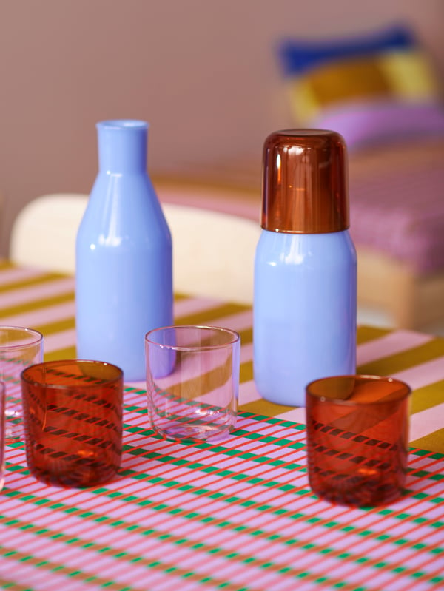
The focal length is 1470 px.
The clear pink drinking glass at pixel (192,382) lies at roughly 1.26 m from the camera.
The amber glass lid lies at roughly 1.31 m from the camera.
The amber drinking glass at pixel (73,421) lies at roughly 1.17 m from the camera.
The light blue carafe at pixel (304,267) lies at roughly 1.33 m from the camera.
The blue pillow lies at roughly 4.44 m from the camera.
